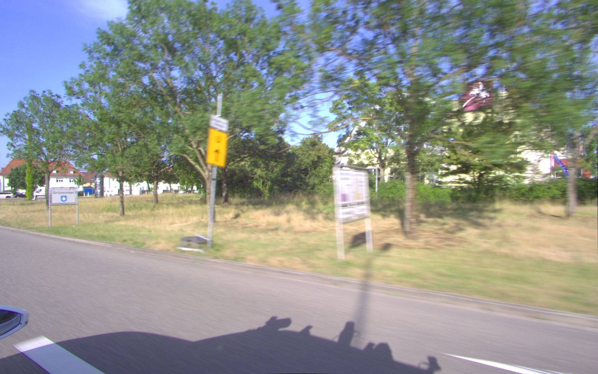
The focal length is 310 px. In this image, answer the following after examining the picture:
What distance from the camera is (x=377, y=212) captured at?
16.3 meters

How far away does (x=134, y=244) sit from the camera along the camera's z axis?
8.66 m

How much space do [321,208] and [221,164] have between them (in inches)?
482

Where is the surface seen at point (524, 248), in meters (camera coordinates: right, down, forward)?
(5.45, 1.30, 7.43)

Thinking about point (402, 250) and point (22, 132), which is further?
point (22, 132)

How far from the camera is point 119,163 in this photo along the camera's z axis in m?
17.2

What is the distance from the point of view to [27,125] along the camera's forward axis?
84.8 ft

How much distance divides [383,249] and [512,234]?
3.97 metres

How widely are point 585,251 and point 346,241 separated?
569cm

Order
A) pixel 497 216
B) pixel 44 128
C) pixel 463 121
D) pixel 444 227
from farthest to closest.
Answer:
pixel 44 128 > pixel 497 216 > pixel 444 227 > pixel 463 121

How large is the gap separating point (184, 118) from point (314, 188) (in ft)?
82.5

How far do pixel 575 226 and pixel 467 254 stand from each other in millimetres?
5589

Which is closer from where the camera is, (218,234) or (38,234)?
(218,234)

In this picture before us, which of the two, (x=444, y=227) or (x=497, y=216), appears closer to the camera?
(x=444, y=227)

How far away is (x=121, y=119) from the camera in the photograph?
16143mm

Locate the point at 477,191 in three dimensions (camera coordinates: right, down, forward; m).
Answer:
(14.23, -0.07, 24.43)

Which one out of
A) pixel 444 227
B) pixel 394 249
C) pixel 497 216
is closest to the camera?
pixel 394 249

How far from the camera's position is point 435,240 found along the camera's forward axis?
9192mm

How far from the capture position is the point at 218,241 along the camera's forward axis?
868 cm

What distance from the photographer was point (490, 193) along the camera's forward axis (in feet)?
78.1

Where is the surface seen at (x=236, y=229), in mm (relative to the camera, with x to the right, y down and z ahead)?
(-2401, 1369, 11735)

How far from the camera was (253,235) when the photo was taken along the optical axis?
1041 cm

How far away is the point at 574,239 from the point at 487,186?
1828 centimetres
